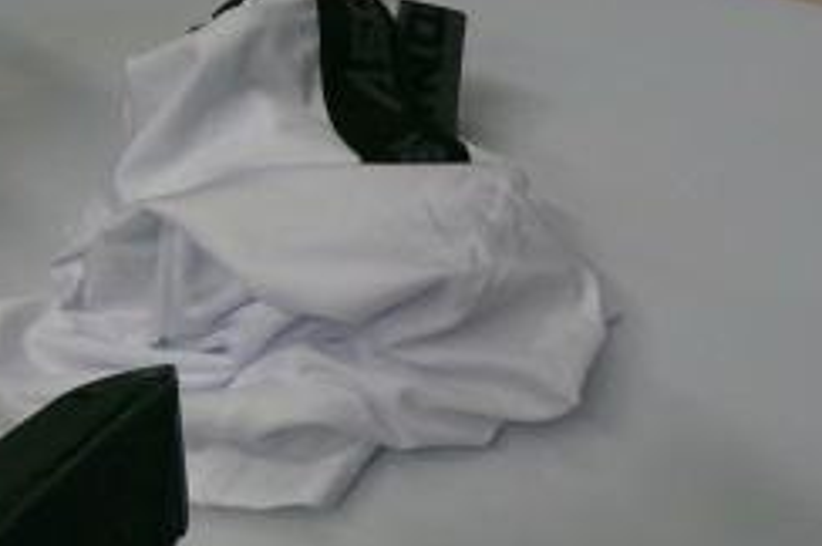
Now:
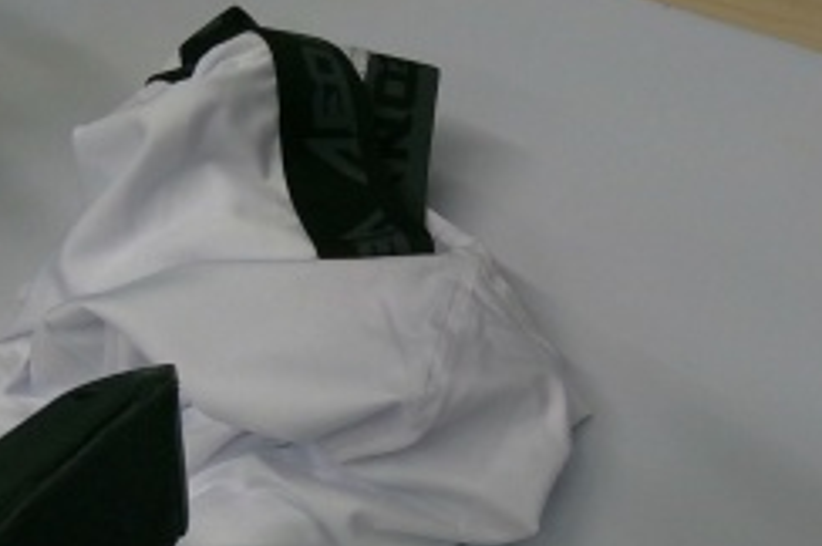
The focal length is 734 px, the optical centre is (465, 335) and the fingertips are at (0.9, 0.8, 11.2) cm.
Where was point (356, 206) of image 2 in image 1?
[394, 127]
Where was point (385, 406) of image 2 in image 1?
[434, 281]
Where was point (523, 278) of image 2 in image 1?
[553, 203]
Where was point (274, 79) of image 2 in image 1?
[315, 10]
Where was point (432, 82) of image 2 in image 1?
[460, 26]
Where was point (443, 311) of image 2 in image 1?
[482, 207]
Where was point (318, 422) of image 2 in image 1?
[370, 302]
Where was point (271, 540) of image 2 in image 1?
[324, 417]
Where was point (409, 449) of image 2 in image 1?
[453, 332]
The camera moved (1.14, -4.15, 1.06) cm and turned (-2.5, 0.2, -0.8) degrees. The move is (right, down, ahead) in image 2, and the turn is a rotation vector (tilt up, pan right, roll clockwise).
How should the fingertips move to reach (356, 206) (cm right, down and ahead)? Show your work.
Same point in image 1: (394, 127)
Lens distortion: small
Without the rotation = (394, 127) rotated by (2.5, -0.2, 0.8) degrees = (394, 91)
Disparity in y = 91 - 206 = -115 px
Pixels from centre = 91 - 335 = -244 px
Depth = (focal length * move down - pixels from centre * move ahead) / disparity = (734 * (-4.15) - (-244) * 1.06) / (-115) = (-3046.1 - (-258.64)) / (-115) = -2787.46 / (-115) = 24.2 cm
Right of the camera = (x - centre x) * depth / focal length = (356 - 465) * 24.2 / 734 = -3.6 cm
Down from the camera = (y - centre y) * depth / focal length = (206 - 335) * 24.2 / 734 = -4.3 cm
Offset = (right, down, depth) - fingertips = (-3.6, -4.3, 24.2) - (0.9, 0.8, 11.2) = (-4.5, -5.1, 13.0) cm
Would the fingertips close on that exact spot? no
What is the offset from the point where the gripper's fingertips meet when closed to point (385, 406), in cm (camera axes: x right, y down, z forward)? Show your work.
Same point in image 1: (434, 281)
Lens distortion: small
Without the rotation = (434, 281) rotated by (2.5, -0.2, 0.8) degrees = (432, 248)
Disparity in y = 248 - 406 = -158 px
Pixels from centre = 248 - 335 = -87 px
Depth = (focal length * move down - pixels from centre * move ahead) / disparity = (734 * (-4.15) - (-87) * 1.06) / (-158) = (-3046.1 - (-92.22)) / (-158) = -2953.88 / (-158) = 18.7 cm
Right of the camera = (x - centre x) * depth / focal length = (385 - 465) * 18.7 / 734 = -2.0 cm
Down from the camera = (y - centre y) * depth / focal length = (406 - 335) * 18.7 / 734 = 1.8 cm
Offset = (right, down, depth) - fingertips = (-2.0, 1.8, 18.7) - (0.9, 0.8, 11.2) = (-2.9, 1.0, 7.5) cm
Would the fingertips close on that exact spot? no
